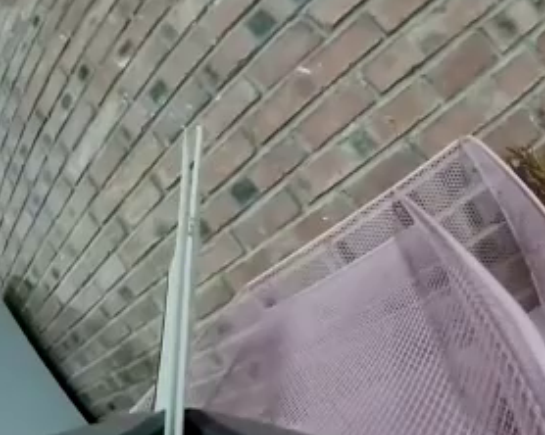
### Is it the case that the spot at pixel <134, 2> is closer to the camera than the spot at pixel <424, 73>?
no

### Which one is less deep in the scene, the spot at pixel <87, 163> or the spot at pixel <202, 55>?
the spot at pixel <202, 55>

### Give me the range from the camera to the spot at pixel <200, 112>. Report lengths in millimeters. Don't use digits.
four hundred seventy-four millimetres

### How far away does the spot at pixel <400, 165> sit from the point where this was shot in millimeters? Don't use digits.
four hundred twenty-five millimetres

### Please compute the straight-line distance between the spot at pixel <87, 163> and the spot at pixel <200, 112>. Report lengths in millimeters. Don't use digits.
two hundred eighty millimetres

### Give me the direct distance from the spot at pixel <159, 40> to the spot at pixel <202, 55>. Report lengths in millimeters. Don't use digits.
ninety-two millimetres

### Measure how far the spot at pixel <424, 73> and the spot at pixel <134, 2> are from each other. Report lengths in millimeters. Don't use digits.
four hundred eighty-eight millimetres

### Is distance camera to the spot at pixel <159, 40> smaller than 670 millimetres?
yes

